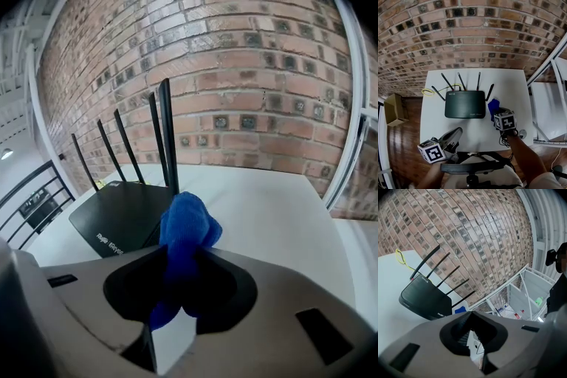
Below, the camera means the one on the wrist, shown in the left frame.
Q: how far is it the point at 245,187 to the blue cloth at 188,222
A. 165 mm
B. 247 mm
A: B
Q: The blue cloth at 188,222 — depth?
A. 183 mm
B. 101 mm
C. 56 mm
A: B
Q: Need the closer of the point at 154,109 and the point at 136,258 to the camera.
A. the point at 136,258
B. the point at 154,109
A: A
